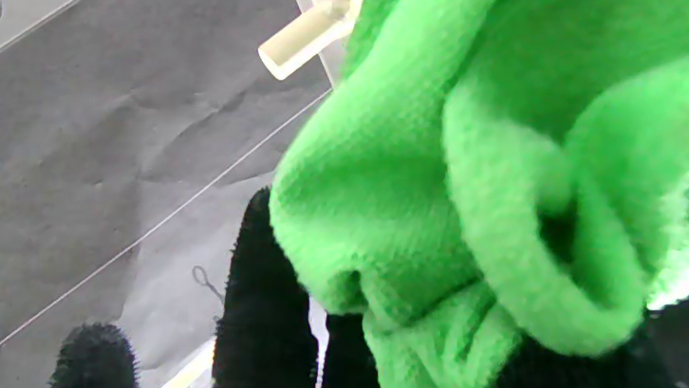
1. Estimate depth: the surface at (579, 60).
a: 37 mm
b: 69 mm
b
2. Is the surface at (321, 202) or the surface at (175, 314) the nearer one?
a: the surface at (321, 202)
b: the surface at (175, 314)
a
3. How far away does the surface at (377, 110) sit from the point where this was shot?
a: 75 mm
b: 36 mm
a
4. Find which of the surface at (490, 165) and the surface at (40, 308) lies farther from the camera.
a: the surface at (490, 165)
b: the surface at (40, 308)
b
5. How far is the surface at (40, 308) away from the surface at (321, 202)?
a: 455 mm
b: 718 mm
c: 1133 mm
a
